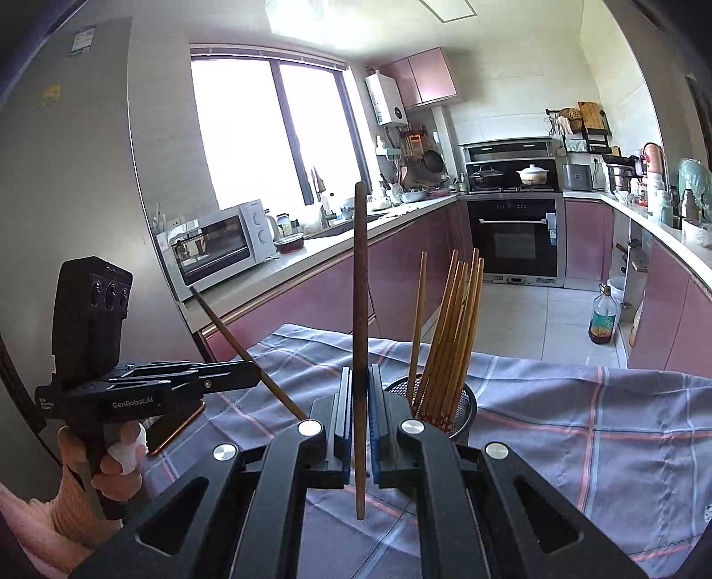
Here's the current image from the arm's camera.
As for point (522, 337) and the cloth seen at (579, 423), the farther away is point (522, 337).
Comparing the holder seen at (467, 403) with point (542, 369), the nearer to the camera is the holder seen at (467, 403).
Out of point (309, 512) and point (340, 303), closest to the camera is point (309, 512).
